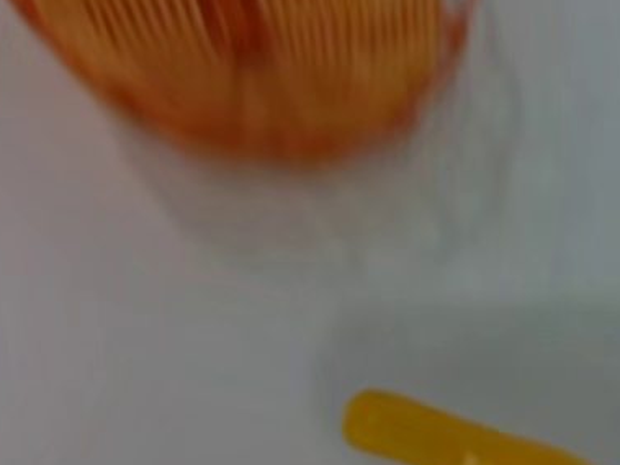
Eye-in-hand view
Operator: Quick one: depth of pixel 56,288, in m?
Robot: 0.26 meters
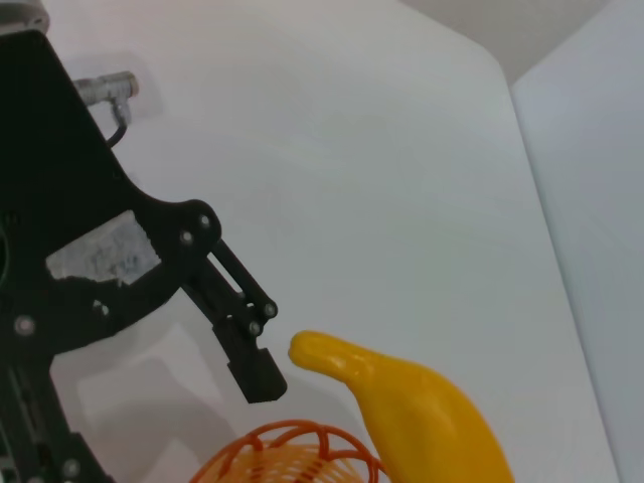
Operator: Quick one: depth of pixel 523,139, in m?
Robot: 0.57 meters
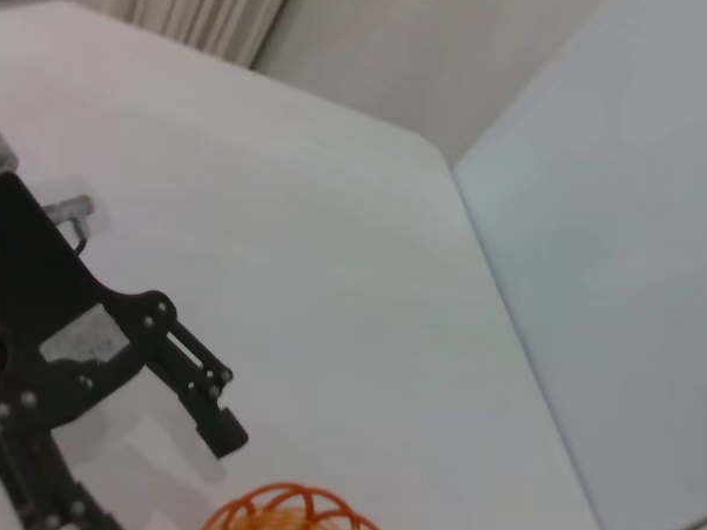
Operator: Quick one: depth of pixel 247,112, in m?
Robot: 0.58 meters
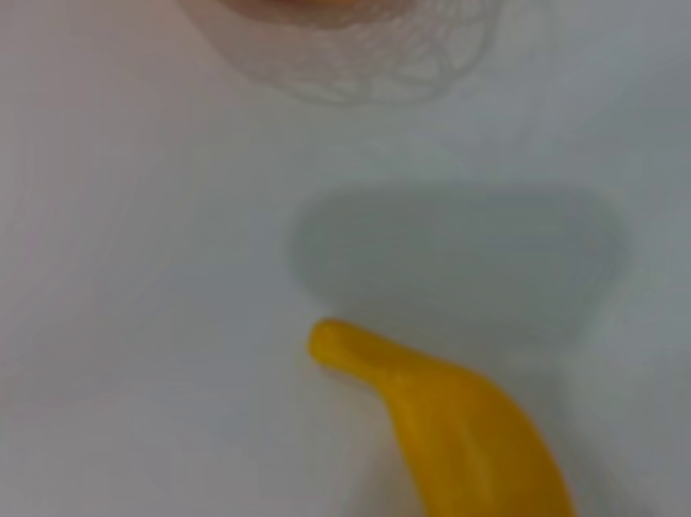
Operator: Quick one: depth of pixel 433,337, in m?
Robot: 0.21 meters
